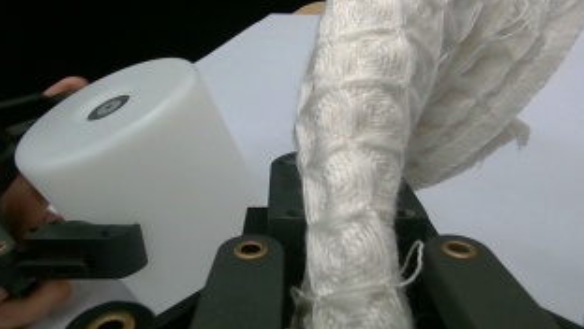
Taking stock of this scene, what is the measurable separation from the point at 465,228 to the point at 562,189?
0.055m

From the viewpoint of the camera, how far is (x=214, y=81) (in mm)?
487

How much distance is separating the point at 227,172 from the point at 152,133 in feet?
0.136

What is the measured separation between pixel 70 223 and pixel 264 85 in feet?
0.980

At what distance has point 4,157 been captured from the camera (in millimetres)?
194

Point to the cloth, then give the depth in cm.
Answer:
[369, 172], 7.0 cm

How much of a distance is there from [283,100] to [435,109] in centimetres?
29.8

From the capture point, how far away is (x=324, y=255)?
0.068 m

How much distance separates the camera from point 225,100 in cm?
43.3

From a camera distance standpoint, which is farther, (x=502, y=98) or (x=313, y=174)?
(x=502, y=98)

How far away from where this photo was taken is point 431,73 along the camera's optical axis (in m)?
0.079

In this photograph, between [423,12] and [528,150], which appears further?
[528,150]

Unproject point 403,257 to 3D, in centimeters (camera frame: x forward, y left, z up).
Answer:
(8.3, -2.3, -1.9)

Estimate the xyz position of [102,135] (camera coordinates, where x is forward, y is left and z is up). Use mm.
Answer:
(152, 71, 11)

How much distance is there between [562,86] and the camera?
0.892 feet

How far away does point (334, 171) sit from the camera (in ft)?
0.233

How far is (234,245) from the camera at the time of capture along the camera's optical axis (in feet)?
0.247

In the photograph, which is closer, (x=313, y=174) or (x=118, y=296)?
(x=313, y=174)
